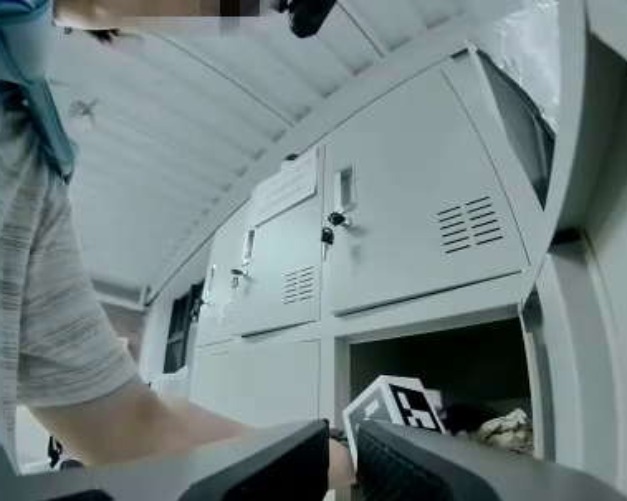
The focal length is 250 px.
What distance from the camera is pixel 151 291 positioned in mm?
3996

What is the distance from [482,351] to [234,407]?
57.6 centimetres

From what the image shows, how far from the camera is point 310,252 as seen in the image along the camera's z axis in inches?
17.95

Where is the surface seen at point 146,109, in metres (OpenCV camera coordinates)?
(-1.175, -1.011, 1.548)

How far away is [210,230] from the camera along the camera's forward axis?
246.6 centimetres

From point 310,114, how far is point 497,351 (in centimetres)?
170.0

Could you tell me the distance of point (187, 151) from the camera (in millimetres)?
1889

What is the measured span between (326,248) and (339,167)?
16.9 centimetres

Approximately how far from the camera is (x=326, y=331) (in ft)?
1.172

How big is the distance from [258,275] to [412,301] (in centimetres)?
35.3

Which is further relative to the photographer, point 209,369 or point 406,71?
point 406,71

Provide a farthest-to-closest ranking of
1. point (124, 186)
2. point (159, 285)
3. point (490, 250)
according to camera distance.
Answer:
point (159, 285)
point (124, 186)
point (490, 250)

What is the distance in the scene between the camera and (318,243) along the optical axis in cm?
44.9

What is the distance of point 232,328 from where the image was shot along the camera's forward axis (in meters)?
0.545

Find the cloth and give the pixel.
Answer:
[503, 430]

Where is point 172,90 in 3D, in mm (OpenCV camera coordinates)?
(-923, -1063, 1453)

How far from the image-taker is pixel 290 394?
35.7cm
